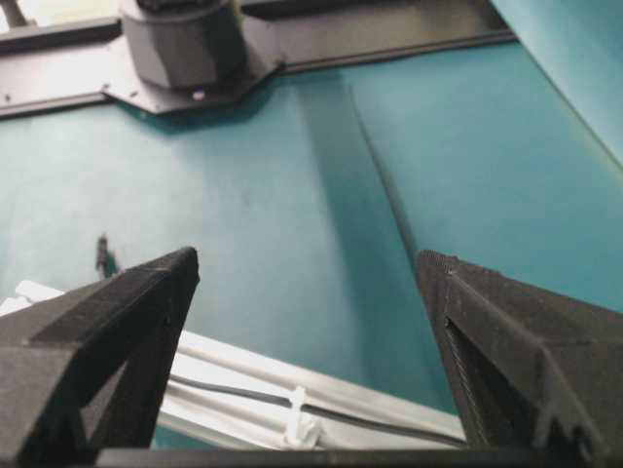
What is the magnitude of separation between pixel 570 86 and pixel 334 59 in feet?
0.833

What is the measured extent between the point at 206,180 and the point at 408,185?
7.38 inches

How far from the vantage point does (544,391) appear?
91 millimetres

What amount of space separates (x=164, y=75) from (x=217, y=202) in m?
0.174

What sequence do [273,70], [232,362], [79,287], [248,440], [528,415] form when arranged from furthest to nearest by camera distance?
1. [273,70]
2. [79,287]
3. [232,362]
4. [248,440]
5. [528,415]

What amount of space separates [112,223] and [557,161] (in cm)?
41.0

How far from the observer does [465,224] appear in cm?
53.9

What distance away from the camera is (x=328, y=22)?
2.552ft

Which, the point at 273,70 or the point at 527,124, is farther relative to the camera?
the point at 273,70

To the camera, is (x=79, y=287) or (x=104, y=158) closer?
(x=79, y=287)

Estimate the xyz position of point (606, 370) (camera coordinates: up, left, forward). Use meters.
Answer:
(-0.016, -0.039, 0.082)

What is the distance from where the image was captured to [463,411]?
0.412 ft

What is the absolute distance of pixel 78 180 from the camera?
605mm

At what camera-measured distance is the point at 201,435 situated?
0.418 meters

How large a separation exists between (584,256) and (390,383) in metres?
0.199

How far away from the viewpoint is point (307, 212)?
559 millimetres

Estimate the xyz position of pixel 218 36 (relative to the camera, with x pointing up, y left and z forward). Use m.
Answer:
(0.211, 0.091, 0.644)

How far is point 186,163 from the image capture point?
0.614 meters

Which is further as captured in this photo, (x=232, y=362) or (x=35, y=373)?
(x=232, y=362)

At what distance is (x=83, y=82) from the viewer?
0.721 meters

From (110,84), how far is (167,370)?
0.613 meters

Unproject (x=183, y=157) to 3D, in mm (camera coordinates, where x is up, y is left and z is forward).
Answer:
(84, 122, 620)

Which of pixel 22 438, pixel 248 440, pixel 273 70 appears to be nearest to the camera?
pixel 22 438
